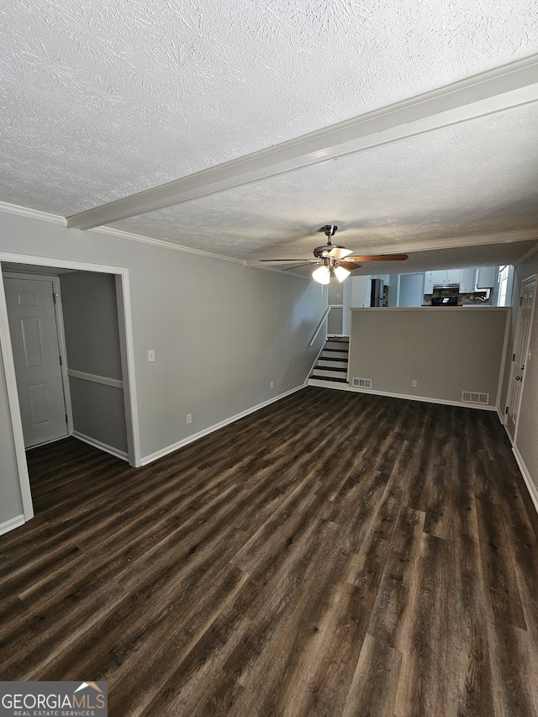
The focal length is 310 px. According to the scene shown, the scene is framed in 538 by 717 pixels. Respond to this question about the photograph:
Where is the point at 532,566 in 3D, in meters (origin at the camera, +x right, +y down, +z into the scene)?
(1.80, 1.42, 2.09)

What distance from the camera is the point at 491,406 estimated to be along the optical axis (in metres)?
5.44

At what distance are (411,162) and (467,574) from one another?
259 centimetres

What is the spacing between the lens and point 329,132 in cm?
139

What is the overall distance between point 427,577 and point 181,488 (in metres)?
2.15

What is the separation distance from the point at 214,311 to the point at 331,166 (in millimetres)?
2812

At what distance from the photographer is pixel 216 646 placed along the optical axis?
160 centimetres

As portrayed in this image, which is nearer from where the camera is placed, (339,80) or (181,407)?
(339,80)

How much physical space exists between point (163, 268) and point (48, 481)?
2.55m

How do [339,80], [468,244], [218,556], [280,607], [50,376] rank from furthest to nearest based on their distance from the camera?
[50,376], [468,244], [218,556], [280,607], [339,80]

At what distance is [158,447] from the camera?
3662mm

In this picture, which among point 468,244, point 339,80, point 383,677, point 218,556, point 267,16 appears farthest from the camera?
point 468,244

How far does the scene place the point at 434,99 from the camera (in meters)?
1.18

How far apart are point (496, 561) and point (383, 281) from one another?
950 centimetres

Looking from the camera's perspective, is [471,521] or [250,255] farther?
[250,255]

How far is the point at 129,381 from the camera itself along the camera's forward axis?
3285 millimetres

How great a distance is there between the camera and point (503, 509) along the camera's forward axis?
2707mm

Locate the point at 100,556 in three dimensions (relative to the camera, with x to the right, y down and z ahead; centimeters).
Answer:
(-120, 142, 219)

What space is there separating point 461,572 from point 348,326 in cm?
732

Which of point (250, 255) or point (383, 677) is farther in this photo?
point (250, 255)

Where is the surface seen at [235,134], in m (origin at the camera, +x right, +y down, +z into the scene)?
(-0.15, -1.04, 1.42)

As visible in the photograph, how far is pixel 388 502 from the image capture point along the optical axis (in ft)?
9.25

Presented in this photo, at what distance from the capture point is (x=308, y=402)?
5.89 metres
